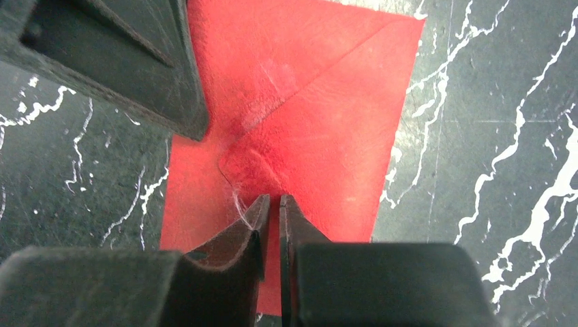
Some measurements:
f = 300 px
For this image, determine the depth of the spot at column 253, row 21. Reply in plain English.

The distance between the camera and the spot at column 253, row 21 comes out to 13.7 cm.

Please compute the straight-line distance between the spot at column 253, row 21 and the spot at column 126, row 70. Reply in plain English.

The distance separating the spot at column 253, row 21 and the spot at column 126, row 70 is roughly 6.4 cm.

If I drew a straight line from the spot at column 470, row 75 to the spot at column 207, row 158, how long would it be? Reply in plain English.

The vector from the spot at column 470, row 75 to the spot at column 207, row 158 has a length of 13.6 cm.

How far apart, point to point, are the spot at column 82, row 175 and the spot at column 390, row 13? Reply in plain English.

The Euclidean distance from the spot at column 82, row 175 to the spot at column 390, row 13 measures 17.3 cm.

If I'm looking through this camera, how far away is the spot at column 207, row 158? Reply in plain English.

The camera sees the spot at column 207, row 158 at a depth of 14.9 cm.

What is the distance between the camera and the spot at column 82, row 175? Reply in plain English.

The z-distance from the camera to the spot at column 82, row 175 is 15.2 cm.

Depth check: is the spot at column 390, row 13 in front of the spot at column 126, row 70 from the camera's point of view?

No

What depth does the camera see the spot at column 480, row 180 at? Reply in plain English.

The distance between the camera and the spot at column 480, row 180 comes out to 15.3 cm.

